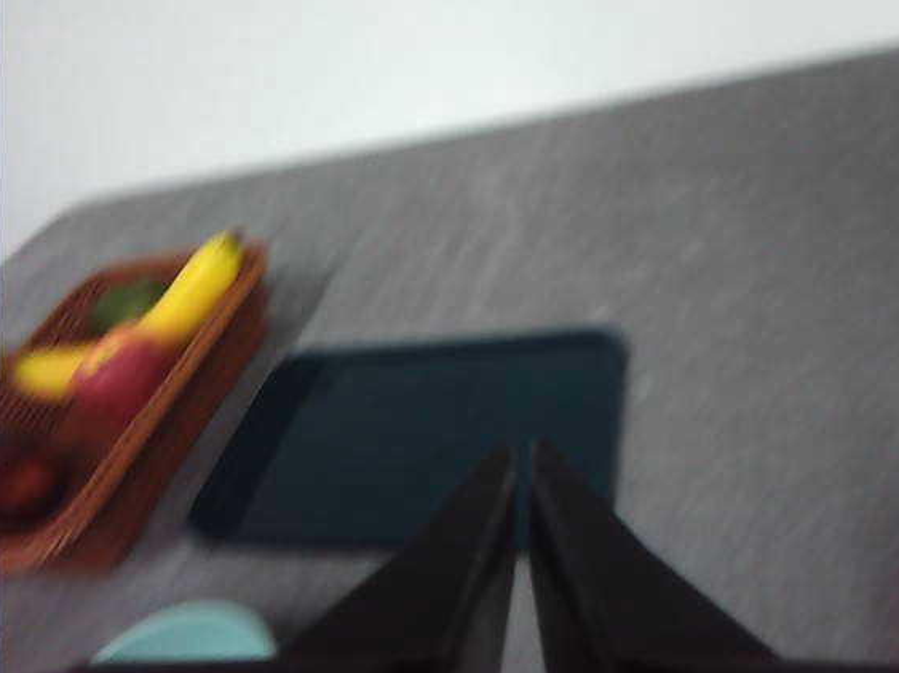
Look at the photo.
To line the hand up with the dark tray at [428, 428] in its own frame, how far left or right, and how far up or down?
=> 5.7 cm to the left, 17.2 cm down
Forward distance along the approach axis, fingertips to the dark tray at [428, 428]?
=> Approx. 28.7 cm
